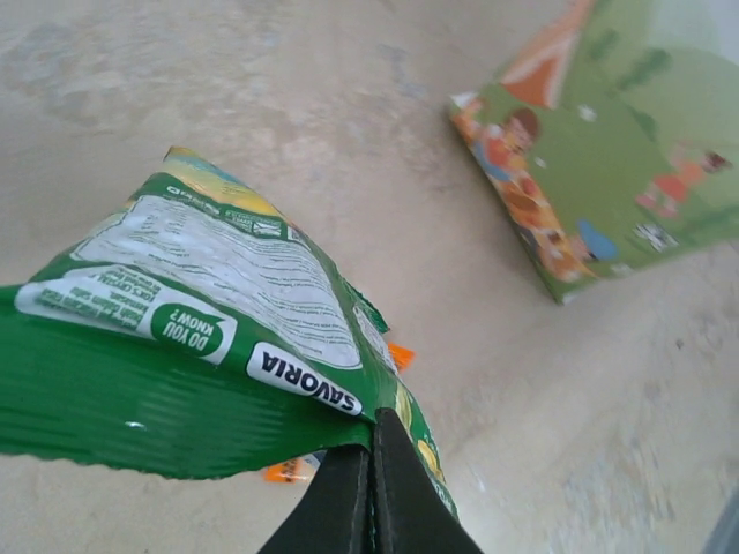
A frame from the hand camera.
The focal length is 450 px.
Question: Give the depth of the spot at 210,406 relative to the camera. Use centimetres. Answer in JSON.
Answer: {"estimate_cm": 8.3}

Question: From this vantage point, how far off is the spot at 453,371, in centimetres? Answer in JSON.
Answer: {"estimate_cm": 33.2}

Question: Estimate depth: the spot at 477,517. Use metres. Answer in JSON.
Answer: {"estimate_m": 0.307}

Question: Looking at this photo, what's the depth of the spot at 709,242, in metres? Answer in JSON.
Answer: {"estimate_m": 0.275}

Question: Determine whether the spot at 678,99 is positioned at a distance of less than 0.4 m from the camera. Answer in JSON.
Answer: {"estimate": true}

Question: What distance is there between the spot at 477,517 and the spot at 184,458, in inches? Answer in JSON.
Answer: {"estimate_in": 11.1}

